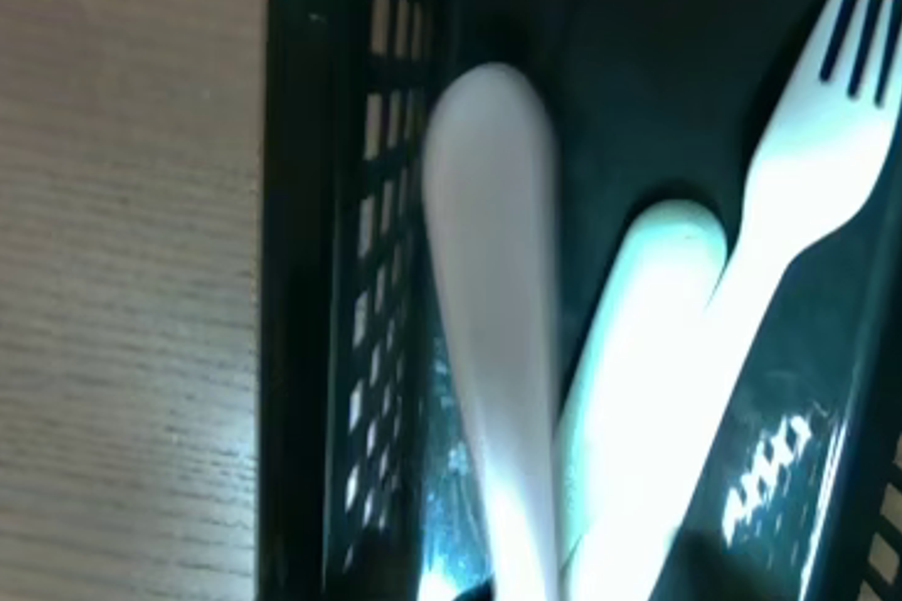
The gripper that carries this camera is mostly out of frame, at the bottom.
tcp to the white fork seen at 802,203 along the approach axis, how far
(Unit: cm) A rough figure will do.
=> approx. 8 cm
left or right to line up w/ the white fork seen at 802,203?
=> right
